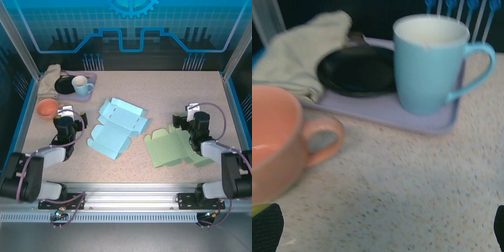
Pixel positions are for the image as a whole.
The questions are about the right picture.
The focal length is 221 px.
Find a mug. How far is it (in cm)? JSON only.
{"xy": [431, 62], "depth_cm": 23.0}
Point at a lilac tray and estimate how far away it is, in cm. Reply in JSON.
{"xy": [374, 111], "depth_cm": 30.8}
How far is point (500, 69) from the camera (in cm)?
38.9
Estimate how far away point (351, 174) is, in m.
0.24
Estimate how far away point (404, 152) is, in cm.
26.2
